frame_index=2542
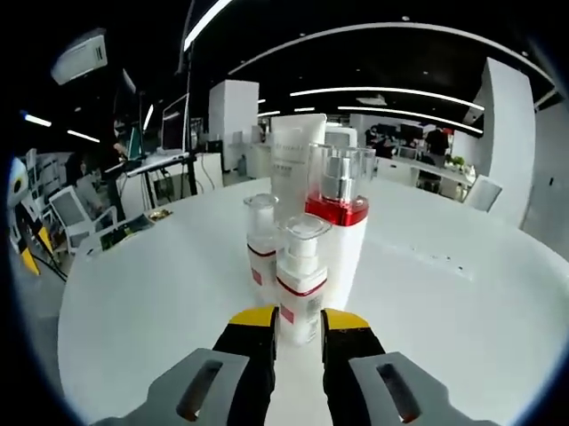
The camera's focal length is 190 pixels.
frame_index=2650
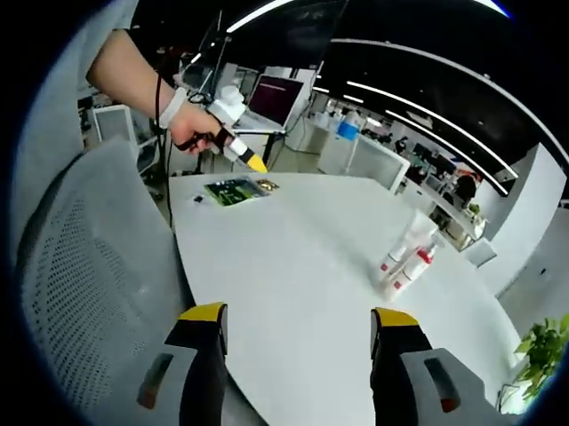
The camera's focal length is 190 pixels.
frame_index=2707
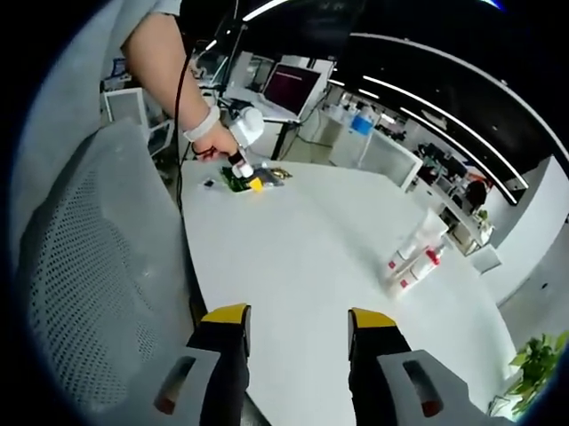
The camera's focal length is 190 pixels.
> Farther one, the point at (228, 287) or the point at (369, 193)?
It's the point at (369, 193).
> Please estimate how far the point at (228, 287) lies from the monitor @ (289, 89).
It's about 81.8 cm.
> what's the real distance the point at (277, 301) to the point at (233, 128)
It's about 31.9 cm.
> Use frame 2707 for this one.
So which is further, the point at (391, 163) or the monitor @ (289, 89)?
the point at (391, 163)
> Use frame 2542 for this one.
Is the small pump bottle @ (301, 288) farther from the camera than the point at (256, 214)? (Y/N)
N
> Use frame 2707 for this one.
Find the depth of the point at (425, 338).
I'd say 28.3 cm.
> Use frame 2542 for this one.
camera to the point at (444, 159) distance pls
Roughly 260.4 cm.
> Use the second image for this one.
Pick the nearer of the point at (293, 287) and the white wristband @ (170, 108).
The white wristband @ (170, 108) is closer.
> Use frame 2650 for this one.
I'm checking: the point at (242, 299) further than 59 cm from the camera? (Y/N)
N
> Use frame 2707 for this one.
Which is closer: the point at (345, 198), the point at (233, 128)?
The point at (233, 128) is closer.
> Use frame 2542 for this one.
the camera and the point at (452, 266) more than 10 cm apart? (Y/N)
Y
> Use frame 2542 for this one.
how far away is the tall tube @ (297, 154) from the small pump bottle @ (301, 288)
Looks like 9.2 cm.
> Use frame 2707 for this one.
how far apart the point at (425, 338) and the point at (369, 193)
They're about 59.7 cm apart.
